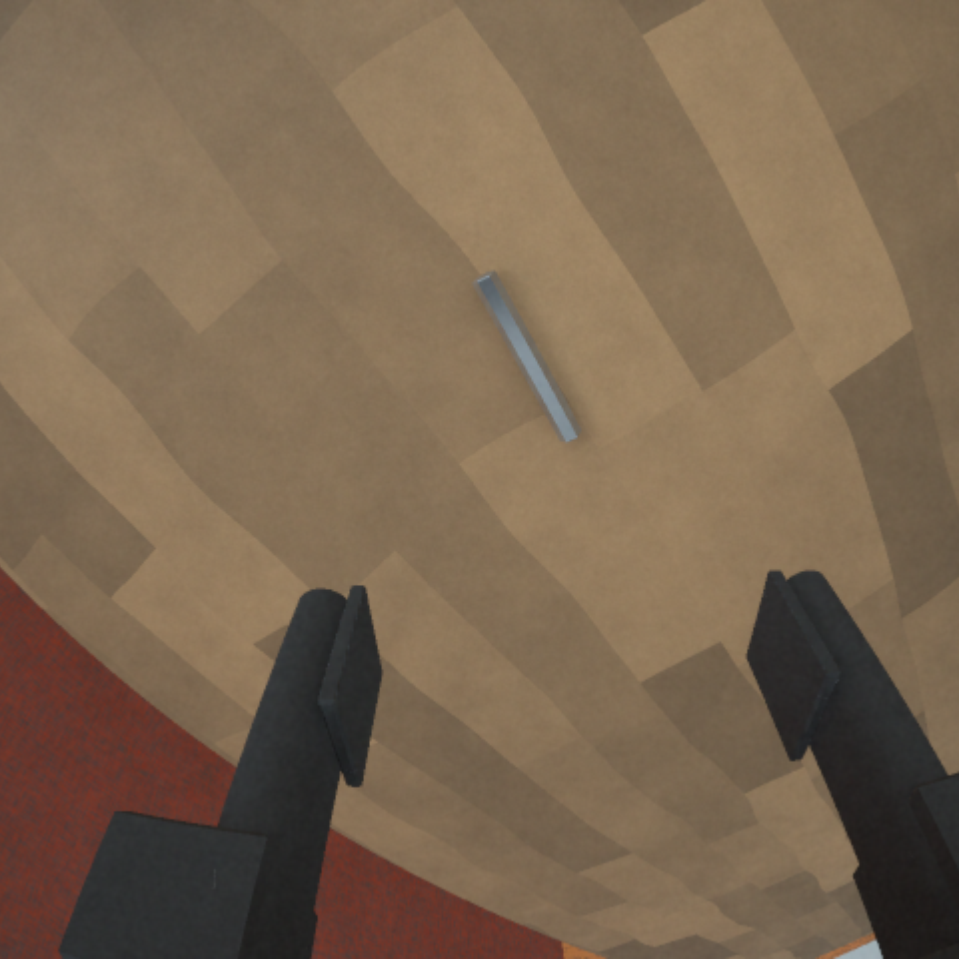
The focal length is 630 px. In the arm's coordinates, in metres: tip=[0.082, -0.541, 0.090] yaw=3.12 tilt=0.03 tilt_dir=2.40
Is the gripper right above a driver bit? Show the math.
Driver bit: at (526, 354)
Spot straight below the gripper: (524, 376)
Error right in the image ~ 0.000 m
Error up in the image ~ 0.010 m
Image right, in the arm's axes = (cos(yaw), sin(yaw)) = (cos(3.12), sin(3.12)) = (-1.000, 0.022)
Image up, in the arm's axes = (-sin(yaw), cos(yaw)) = (-0.022, -1.000)
Move = error right * image right + error up * image up = 0.000 * (-1.000, 0.022) + 0.010 * (-0.022, -1.000) = (0.000, -0.010) m
Target = tip + move = (0.082, -0.541) + (0.000, -0.010) = (0.082, -0.551) m
Distance to move = sqrt(0.000**2 + (-0.010)**2) = 0.010 m
Lined up (within 0.02 m)? 0.010 < 0.02, so yes
